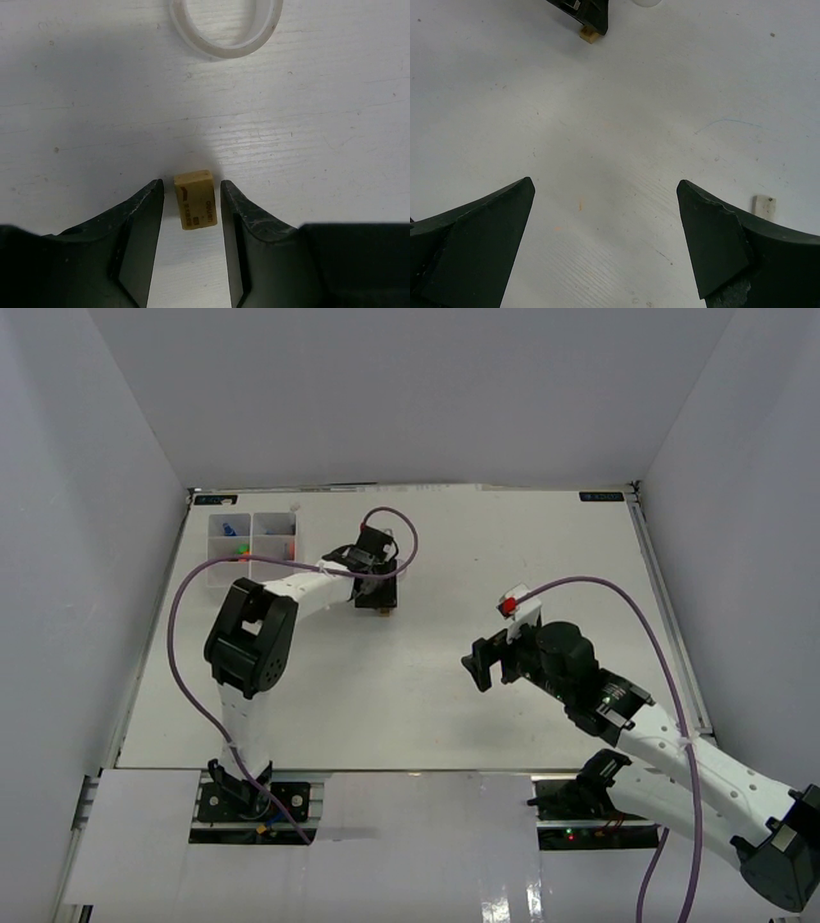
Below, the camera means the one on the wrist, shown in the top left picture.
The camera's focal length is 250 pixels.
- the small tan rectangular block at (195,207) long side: 3.4cm
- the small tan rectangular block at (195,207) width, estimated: 2.1cm
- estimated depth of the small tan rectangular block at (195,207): 14.4cm
